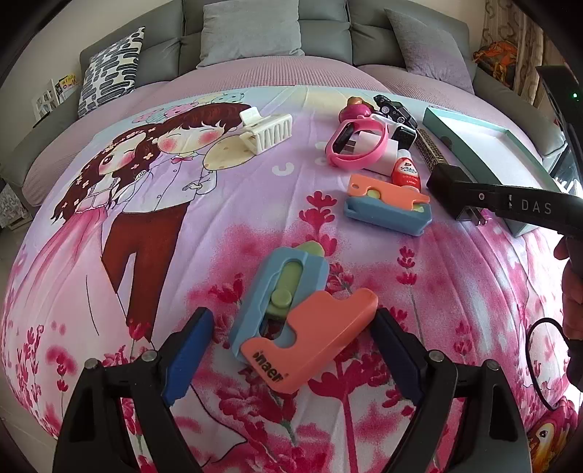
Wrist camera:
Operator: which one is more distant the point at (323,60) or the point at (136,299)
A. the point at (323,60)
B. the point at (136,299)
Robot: A. the point at (323,60)
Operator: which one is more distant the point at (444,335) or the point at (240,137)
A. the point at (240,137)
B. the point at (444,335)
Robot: A. the point at (240,137)
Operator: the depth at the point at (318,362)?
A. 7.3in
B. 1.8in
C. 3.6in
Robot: C. 3.6in
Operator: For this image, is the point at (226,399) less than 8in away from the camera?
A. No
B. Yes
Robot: B. Yes
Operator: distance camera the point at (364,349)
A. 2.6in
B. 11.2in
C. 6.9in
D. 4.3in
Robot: D. 4.3in
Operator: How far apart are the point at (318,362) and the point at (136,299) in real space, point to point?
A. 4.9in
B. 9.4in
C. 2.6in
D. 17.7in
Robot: A. 4.9in
